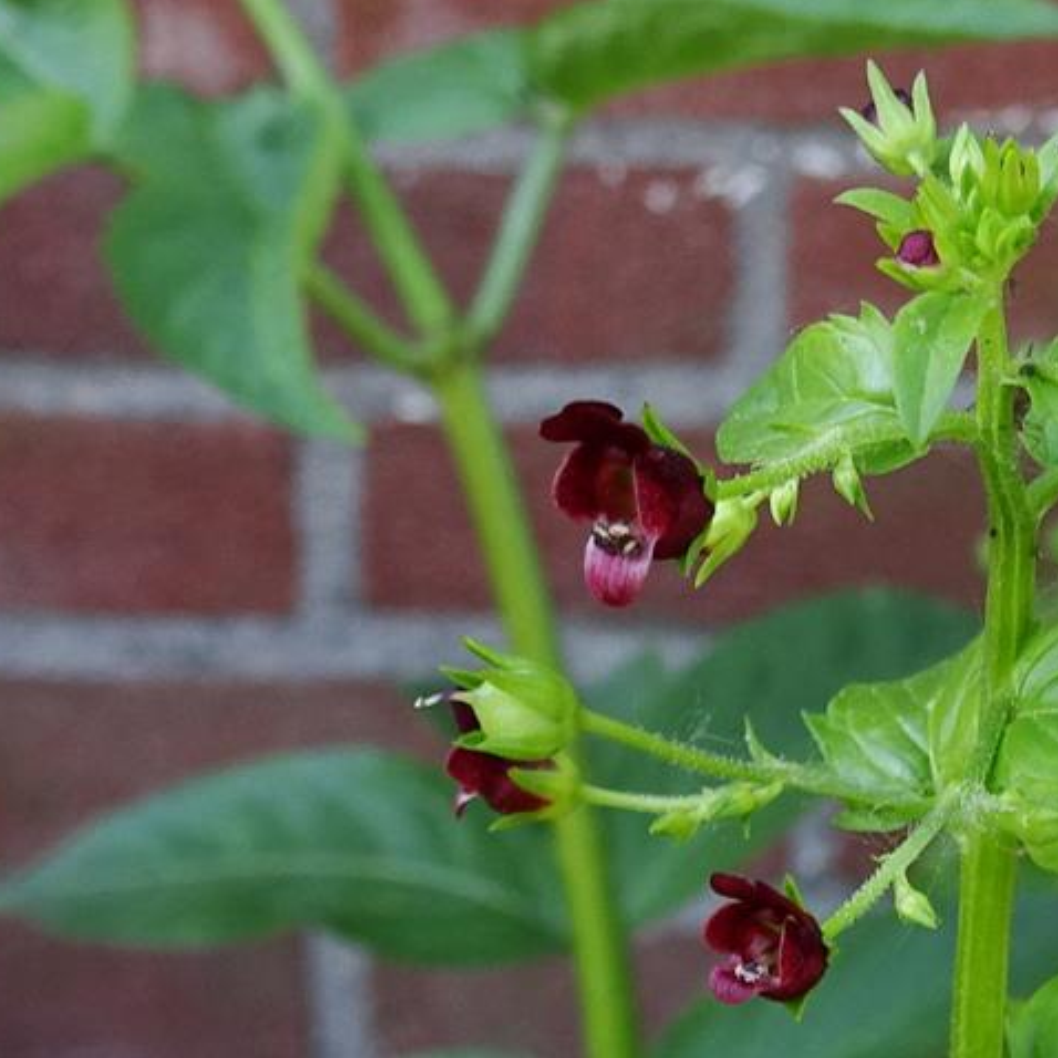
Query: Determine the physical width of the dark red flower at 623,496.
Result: 1.0 centimeters.
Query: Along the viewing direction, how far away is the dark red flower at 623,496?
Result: 28.1 centimeters.
